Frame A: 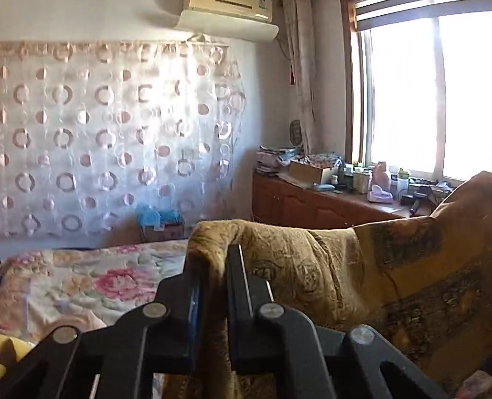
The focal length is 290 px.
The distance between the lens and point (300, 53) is 2.25 m.
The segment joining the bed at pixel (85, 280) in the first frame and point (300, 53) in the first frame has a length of 2.28 m.
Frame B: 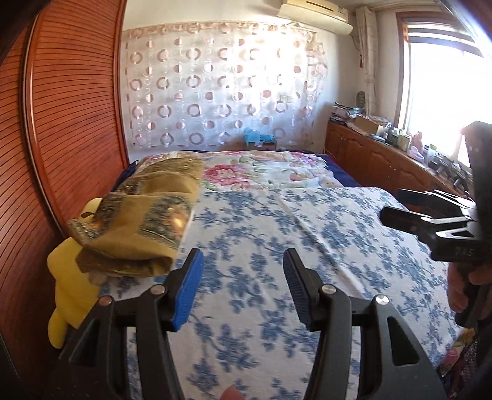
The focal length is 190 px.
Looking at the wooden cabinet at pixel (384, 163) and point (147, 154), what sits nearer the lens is the wooden cabinet at pixel (384, 163).
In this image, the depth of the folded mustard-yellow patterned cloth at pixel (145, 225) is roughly 0.23 m.
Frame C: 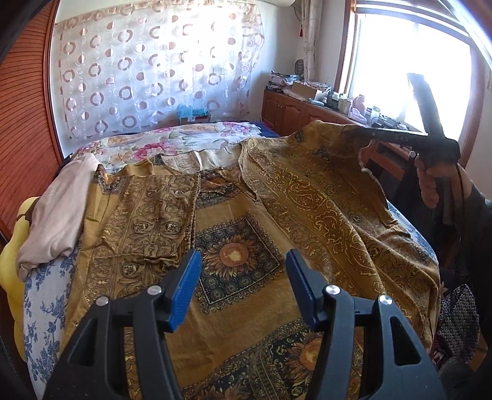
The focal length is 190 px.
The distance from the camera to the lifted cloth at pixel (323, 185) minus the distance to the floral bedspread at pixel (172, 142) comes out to -0.75 m.
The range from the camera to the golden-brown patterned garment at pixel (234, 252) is 0.21 m.
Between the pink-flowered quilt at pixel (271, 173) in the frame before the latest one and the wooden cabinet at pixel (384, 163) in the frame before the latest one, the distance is 1.08 m.
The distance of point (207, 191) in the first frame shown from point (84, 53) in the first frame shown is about 1.48 m.
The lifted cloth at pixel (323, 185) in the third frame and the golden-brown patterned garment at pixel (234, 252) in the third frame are 0.21 m apart.
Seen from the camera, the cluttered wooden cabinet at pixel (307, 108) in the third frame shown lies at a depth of 1.54 m.
